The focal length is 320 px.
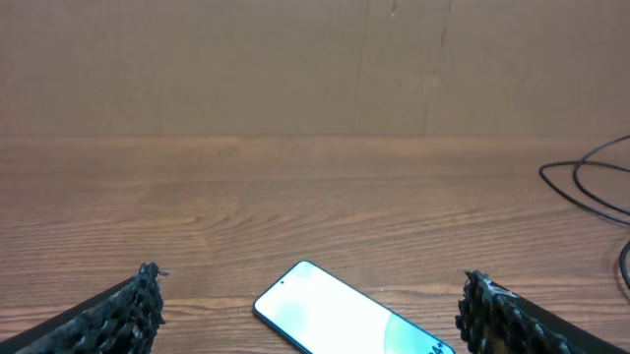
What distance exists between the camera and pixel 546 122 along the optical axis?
26.61 inches

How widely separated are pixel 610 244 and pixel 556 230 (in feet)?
0.18

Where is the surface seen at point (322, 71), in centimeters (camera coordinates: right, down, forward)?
(1.2, -19.1, 57.5)

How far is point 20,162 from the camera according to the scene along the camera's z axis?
494 mm

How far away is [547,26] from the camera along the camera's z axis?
0.58 metres

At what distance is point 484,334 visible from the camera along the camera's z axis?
0.09 meters

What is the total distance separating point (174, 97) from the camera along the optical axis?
0.57 metres

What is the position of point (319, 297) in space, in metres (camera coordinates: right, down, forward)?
(0.003, 0.109, 0.289)

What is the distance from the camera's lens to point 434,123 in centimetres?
64.9

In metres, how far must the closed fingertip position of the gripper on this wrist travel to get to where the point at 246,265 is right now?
0.25

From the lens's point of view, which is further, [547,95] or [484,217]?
[547,95]

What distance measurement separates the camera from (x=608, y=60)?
62.1cm

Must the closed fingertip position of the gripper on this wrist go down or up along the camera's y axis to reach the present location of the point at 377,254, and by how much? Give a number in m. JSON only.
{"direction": "down", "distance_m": 0.050}

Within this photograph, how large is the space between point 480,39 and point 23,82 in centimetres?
79.8

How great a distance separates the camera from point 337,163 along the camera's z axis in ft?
1.75

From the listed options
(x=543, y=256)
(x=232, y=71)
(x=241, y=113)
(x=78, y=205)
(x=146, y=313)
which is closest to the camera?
(x=146, y=313)

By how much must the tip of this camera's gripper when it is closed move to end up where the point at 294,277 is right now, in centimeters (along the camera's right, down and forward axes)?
(-1.9, 6.3, 21.4)

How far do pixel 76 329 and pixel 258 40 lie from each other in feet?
1.79

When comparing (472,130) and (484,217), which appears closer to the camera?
(484,217)

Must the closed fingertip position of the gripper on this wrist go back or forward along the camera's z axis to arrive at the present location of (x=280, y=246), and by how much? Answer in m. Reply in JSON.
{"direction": "forward", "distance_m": 0.260}

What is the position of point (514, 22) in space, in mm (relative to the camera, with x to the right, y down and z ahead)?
(356, -279, 568)

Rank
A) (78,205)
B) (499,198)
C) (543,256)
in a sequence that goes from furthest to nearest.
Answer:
(499,198)
(78,205)
(543,256)

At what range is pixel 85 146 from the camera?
551 mm

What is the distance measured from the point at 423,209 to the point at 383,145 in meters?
0.21

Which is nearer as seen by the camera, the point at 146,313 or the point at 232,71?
the point at 146,313

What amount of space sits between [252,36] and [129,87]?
0.762ft

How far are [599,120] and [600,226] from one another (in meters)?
0.41
